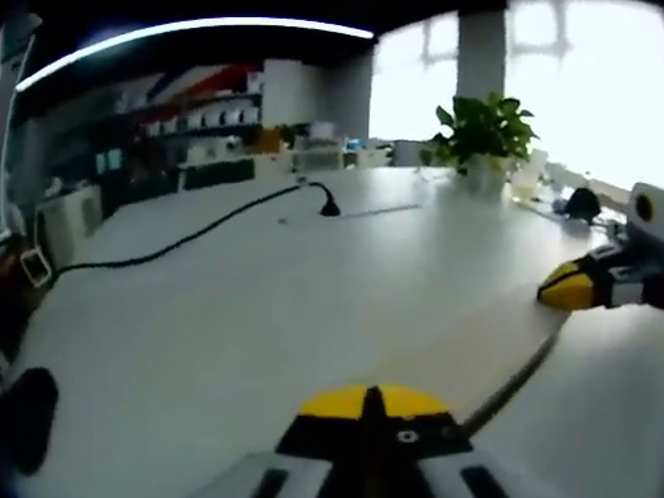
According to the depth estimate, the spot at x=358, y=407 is 0.3 ft from the camera.
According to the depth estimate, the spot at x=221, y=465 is 0.3 ft from the camera.
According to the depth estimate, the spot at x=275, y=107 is 14.9 ft from the camera.
